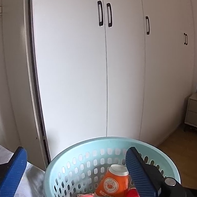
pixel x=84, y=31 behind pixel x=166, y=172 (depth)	0.331 m
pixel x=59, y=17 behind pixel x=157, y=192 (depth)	0.455 m
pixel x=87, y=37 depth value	0.637 m
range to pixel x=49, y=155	0.616 m
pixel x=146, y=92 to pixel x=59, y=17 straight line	0.775 m
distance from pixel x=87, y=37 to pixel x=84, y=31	0.027 m
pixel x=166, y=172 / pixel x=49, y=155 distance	0.492 m
